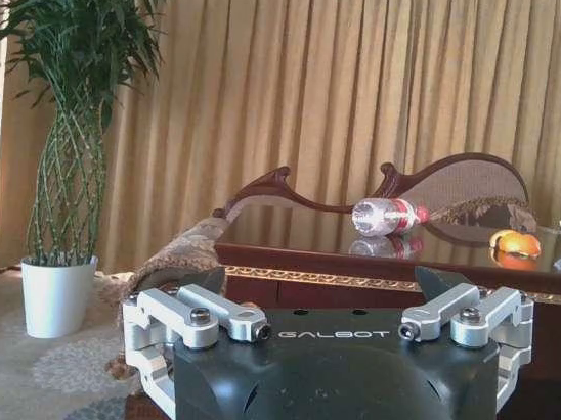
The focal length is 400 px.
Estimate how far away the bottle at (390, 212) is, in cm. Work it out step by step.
Physical span: about 5.8 cm
Edges: (390, 199), (390, 233)
Apparent span = 233 - 199 = 34 px
Depth = focal length * physical span / apparent span = 400 * 5.8 / 34 = 68.2 cm
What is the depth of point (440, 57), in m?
2.707
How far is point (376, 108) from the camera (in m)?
2.637
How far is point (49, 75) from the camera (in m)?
1.837
